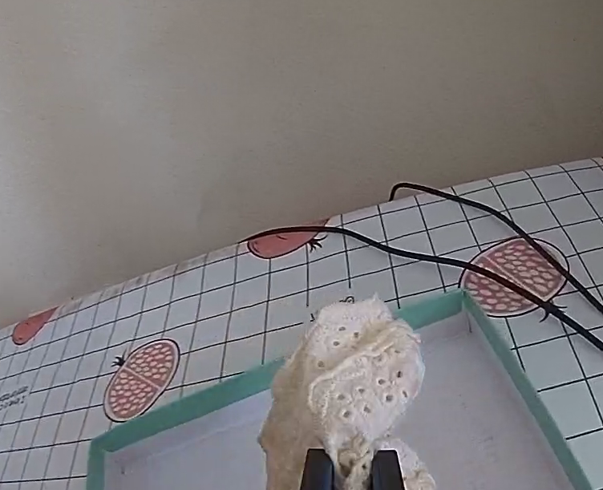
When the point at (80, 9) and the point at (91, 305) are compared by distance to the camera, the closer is the point at (80, 9).
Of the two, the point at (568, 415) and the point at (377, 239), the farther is the point at (377, 239).
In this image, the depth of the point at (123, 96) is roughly 40.9 centimeters.
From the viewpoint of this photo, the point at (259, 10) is 36.3 centimeters away.
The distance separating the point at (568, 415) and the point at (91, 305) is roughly 40.0 centimeters.
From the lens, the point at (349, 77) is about 39.4 centimeters away.
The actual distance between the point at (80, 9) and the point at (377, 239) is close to 31.5 centimeters.
